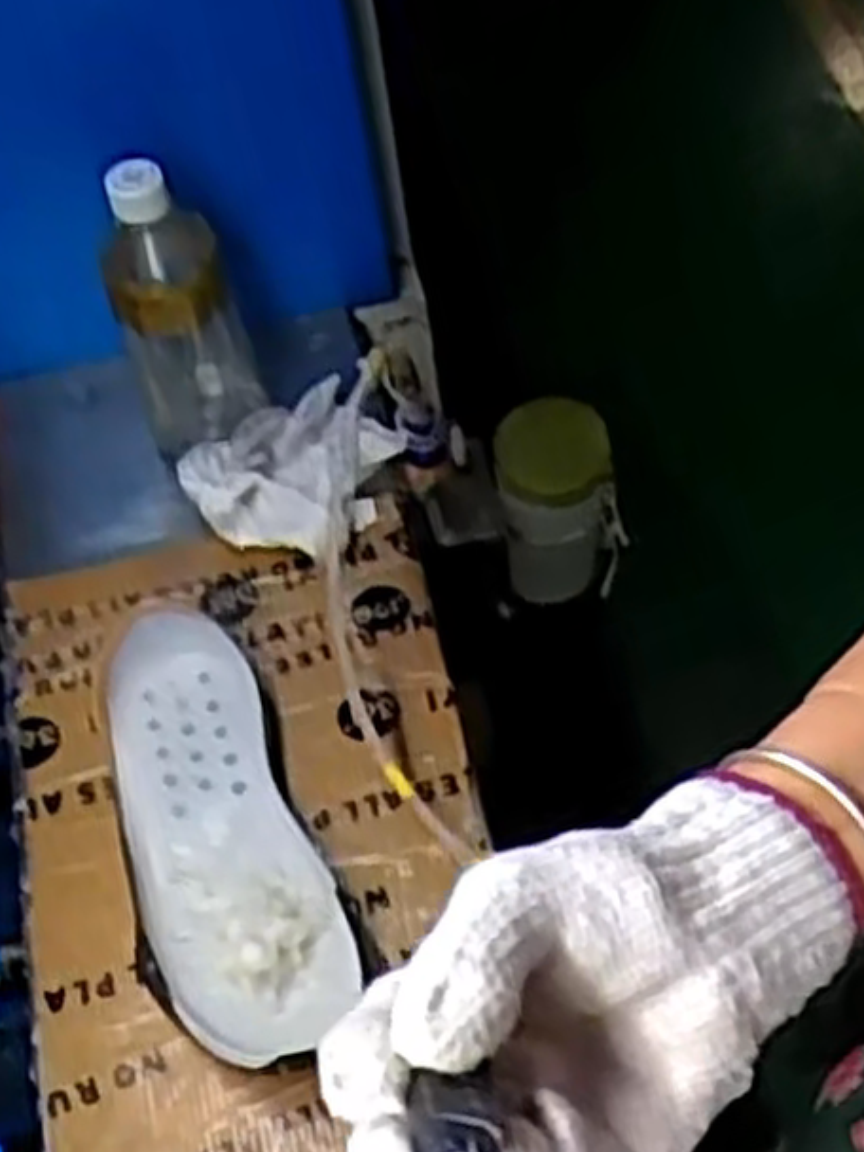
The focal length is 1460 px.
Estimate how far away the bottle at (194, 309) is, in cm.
76.8
